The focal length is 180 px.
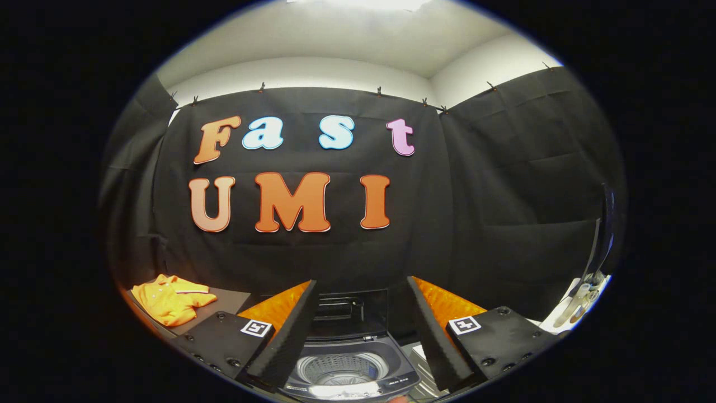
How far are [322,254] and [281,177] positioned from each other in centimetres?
53.0

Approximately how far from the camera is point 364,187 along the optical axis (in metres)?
1.07

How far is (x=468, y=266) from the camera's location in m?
1.16

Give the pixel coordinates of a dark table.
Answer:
(226,300)

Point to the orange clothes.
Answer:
(171, 300)

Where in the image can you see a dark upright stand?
[601, 235]

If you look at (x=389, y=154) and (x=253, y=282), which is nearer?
(x=253, y=282)

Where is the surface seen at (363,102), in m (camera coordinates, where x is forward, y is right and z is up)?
(1.162, 0.011, 0.916)

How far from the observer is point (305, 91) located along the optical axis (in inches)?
40.46

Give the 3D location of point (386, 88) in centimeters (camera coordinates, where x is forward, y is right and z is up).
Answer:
(135.1, 23.4, 129.0)

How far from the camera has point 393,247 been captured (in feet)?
3.58

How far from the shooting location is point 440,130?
4.544 ft

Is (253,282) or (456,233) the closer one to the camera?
(253,282)

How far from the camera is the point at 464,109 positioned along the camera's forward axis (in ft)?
3.94

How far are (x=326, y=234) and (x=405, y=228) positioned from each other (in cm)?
49.7

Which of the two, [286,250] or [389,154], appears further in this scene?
[389,154]

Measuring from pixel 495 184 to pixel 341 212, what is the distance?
1.09 m

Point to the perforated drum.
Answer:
(342, 368)

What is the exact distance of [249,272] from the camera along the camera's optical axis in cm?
80.7

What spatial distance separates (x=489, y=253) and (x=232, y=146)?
187.8 centimetres

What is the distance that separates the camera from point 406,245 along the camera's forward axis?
112.4cm
